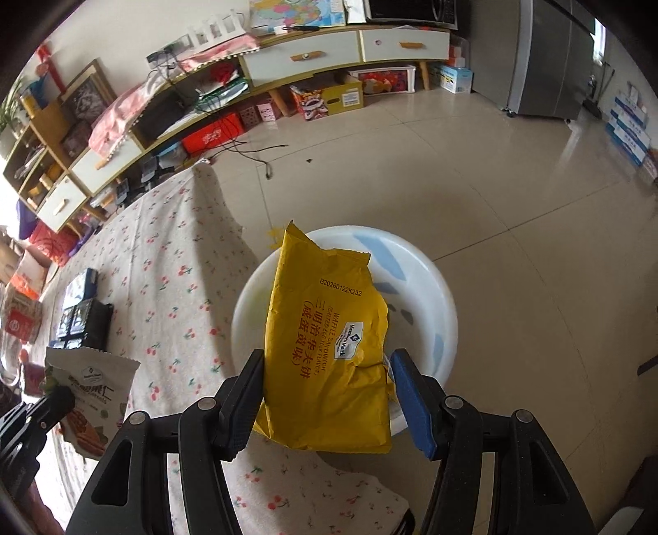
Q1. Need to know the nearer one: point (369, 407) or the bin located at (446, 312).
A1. I'd say point (369, 407).

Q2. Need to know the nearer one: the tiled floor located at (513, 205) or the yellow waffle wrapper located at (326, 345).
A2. I'd say the yellow waffle wrapper.

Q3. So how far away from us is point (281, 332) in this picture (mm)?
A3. Estimated at 114 mm.

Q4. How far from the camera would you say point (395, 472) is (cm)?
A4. 37.2 cm, roughly.

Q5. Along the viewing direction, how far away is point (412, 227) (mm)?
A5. Its depth is about 590 mm.

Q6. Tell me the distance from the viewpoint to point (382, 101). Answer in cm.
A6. Around 91.8 cm.

